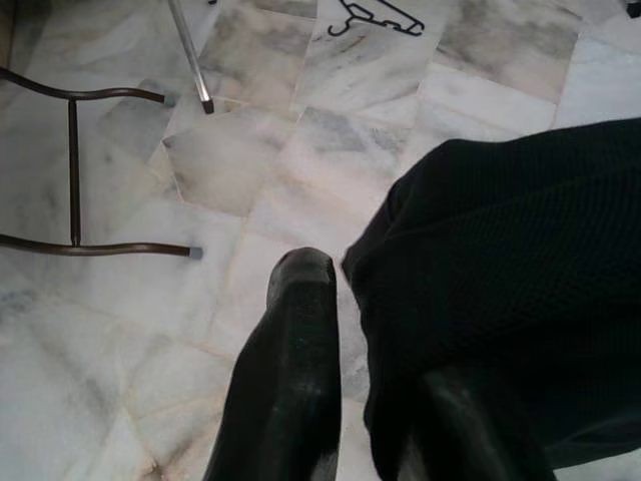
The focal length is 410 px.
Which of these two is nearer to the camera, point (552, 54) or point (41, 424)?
point (41, 424)

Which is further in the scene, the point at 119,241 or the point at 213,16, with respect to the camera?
the point at 213,16

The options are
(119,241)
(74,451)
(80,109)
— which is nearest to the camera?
(74,451)

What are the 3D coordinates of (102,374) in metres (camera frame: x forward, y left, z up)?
(0.772, 0.426, -0.257)

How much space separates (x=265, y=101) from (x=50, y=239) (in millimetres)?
568

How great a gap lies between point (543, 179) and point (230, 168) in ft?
2.839

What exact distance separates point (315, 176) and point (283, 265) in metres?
0.769

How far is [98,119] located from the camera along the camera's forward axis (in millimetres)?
1004

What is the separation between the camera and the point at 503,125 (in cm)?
85.3

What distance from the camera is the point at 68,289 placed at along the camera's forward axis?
85.3 cm

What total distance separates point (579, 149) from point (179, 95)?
3.495ft

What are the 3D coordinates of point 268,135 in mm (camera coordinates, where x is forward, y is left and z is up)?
(917, 126, 238)

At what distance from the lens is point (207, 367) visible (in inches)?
29.21

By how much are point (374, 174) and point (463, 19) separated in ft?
1.608

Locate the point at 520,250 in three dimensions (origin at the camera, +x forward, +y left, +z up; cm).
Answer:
(6.6, -3.2, -0.2)

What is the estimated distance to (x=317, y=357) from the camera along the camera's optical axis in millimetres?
61

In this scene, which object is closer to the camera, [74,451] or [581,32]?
[74,451]

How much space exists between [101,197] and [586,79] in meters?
1.100

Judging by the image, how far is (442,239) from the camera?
7.3 cm

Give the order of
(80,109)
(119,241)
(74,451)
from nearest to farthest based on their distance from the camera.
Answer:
(74,451) → (119,241) → (80,109)

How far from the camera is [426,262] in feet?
0.229

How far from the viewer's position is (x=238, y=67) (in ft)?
3.328

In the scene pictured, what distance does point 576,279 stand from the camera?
0.062 m
